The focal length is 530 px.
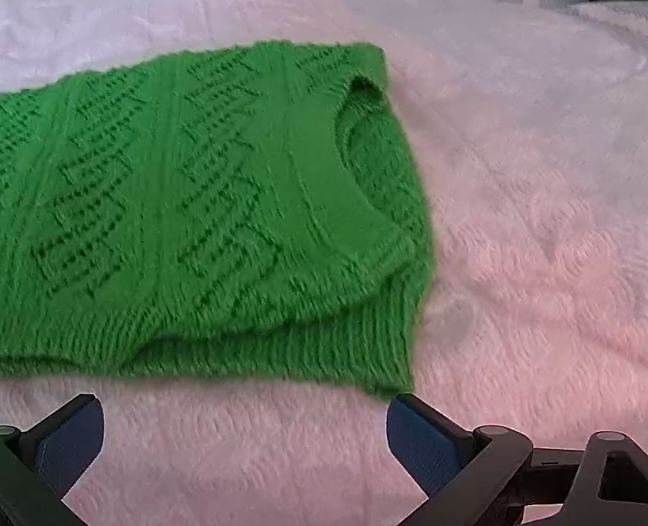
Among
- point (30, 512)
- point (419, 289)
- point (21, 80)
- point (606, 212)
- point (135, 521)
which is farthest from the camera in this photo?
point (21, 80)

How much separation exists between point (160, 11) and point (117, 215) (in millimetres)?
467

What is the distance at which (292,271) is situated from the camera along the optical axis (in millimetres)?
197

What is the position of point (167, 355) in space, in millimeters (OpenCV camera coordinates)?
(-54, 32, 182)

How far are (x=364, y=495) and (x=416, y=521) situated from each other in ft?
0.356

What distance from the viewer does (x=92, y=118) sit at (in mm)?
275

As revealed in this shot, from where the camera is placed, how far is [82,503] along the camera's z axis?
15.7 centimetres

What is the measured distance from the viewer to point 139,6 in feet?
1.962

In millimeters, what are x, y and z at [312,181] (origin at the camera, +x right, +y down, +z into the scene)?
(-5, -36, 235)

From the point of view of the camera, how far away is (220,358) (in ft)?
0.599

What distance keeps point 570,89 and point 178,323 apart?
32.6 cm

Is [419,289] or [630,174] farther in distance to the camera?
[630,174]

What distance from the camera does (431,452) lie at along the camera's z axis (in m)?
0.110

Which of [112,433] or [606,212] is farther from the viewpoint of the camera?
[606,212]

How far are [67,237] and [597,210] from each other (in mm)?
254

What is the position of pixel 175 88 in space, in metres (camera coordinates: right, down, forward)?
(-0.084, -0.104, 0.298)

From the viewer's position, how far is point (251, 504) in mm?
165

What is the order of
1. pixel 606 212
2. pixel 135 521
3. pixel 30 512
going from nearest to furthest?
pixel 30 512 → pixel 135 521 → pixel 606 212

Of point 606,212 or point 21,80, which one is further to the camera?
point 21,80

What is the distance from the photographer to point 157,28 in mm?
524

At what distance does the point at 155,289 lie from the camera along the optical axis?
0.189 meters

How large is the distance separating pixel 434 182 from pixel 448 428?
186 millimetres

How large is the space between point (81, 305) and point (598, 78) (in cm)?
38.6
